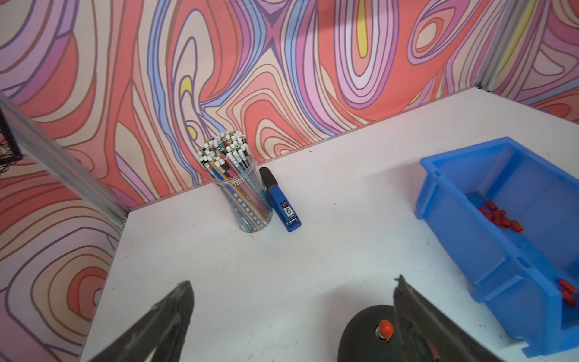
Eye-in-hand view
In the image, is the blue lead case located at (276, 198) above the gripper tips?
Yes.
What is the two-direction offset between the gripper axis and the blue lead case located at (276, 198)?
Shift 3.0 centimeters left and 14.3 centimeters down.
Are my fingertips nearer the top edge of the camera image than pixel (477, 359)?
Yes.
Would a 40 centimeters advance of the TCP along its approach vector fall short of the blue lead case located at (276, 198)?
No.
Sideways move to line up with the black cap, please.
Close to 5.0 centimeters left.
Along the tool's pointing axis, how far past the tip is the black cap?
About 34.2 centimeters, forward only.
